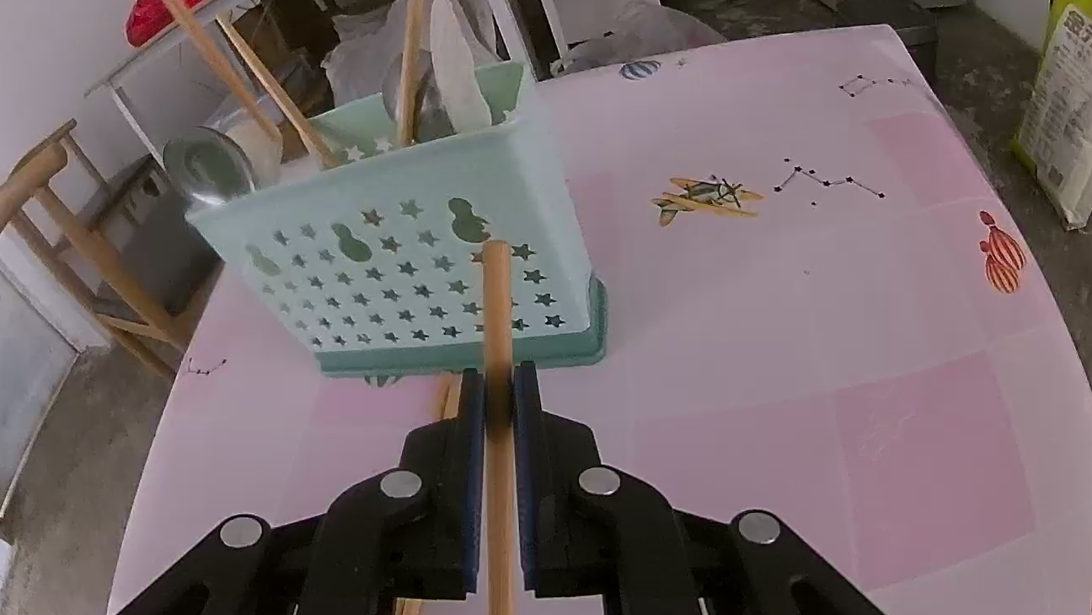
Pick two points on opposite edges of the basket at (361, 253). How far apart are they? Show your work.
Actual span: about 15.4 cm
Edges: (346, 105), (435, 371)
Span in the image = sqrt((435 - 346)^2 + (371 - 105)^2) = 280 px
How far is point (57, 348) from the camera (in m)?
1.464
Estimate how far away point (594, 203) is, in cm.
35.0
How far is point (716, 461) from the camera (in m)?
0.201
